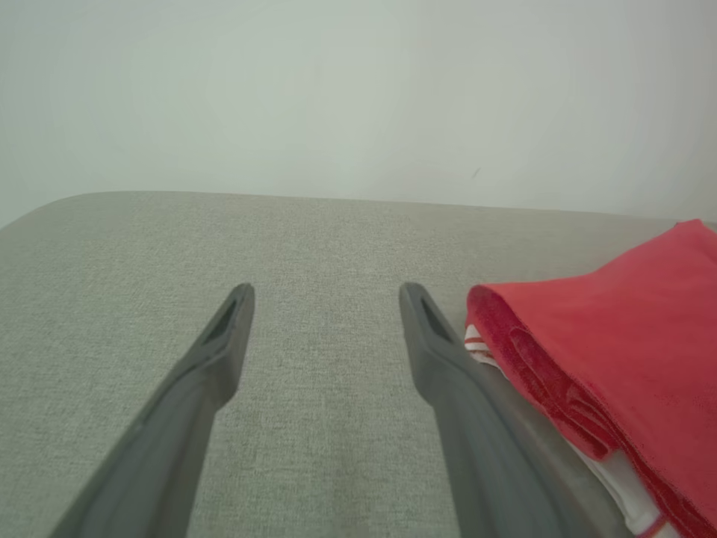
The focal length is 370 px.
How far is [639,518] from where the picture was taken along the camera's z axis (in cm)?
16.2

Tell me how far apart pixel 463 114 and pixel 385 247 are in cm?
36.1

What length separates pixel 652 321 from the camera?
256mm

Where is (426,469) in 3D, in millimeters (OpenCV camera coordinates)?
(34, 98, 176)

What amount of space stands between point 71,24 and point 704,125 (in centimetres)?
99.6

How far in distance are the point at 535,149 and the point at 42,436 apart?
27.95 inches

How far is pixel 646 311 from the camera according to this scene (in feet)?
0.866

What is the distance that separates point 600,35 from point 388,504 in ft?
2.239

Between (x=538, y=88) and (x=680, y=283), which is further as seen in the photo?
(x=538, y=88)

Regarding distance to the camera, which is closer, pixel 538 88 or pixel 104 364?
pixel 104 364

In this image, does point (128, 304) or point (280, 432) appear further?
point (128, 304)

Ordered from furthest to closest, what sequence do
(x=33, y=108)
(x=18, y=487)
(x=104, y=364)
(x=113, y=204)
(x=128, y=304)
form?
(x=33, y=108) > (x=113, y=204) > (x=128, y=304) > (x=104, y=364) > (x=18, y=487)

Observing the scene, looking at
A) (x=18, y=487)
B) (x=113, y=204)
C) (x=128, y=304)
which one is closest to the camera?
(x=18, y=487)

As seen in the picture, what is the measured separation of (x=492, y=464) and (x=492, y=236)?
1.149 ft

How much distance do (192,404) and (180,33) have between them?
0.596 meters

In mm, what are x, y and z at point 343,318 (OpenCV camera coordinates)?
(-10, 35, 252)

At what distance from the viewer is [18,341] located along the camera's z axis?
209 mm

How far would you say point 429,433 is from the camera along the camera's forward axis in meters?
0.191

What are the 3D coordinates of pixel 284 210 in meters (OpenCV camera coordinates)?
(-0.082, -0.066, 0.407)

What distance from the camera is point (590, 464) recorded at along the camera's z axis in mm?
177

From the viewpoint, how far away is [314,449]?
178 mm

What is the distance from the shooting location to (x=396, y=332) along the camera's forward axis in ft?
0.808

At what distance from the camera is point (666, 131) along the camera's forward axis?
2.088ft
